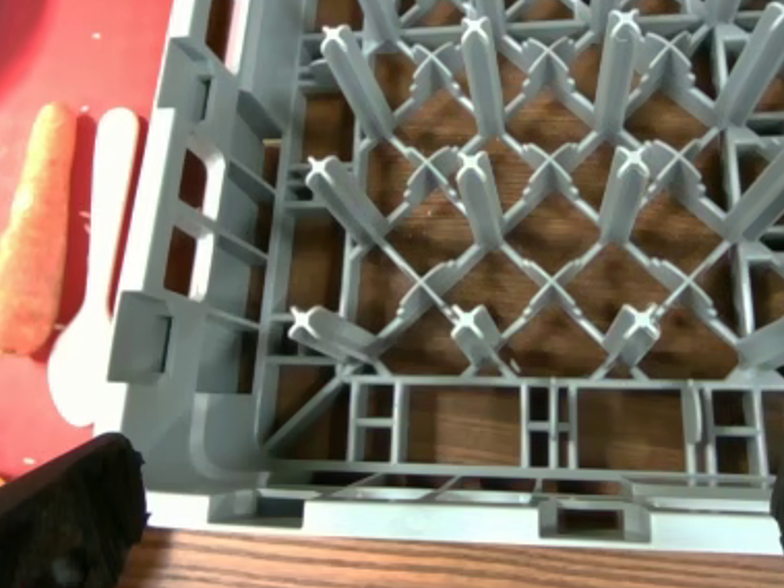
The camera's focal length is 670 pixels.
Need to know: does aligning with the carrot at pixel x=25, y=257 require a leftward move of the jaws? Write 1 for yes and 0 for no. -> 1
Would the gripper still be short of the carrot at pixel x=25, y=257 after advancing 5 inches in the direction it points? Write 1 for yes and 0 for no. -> 1
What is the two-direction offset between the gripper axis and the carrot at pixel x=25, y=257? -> left 7.9 inches, then down 2.8 inches
